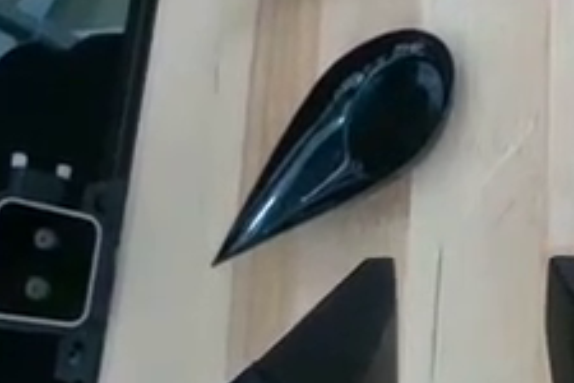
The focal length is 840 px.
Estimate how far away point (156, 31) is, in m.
0.357
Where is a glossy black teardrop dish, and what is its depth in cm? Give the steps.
Pixel: (368, 123)
Opposite edges: (229, 257), (442, 44)
Size in pixels = sqrt((442 - 229)^2 + (257 - 44)^2) = 301 px
Real size ≈ 9.3 cm
Distance from the camera = focal length * real size / size in pixels = 840 * 9.3 / 301 = 26.0 cm
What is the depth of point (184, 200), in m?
0.317
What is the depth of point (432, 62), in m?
0.255
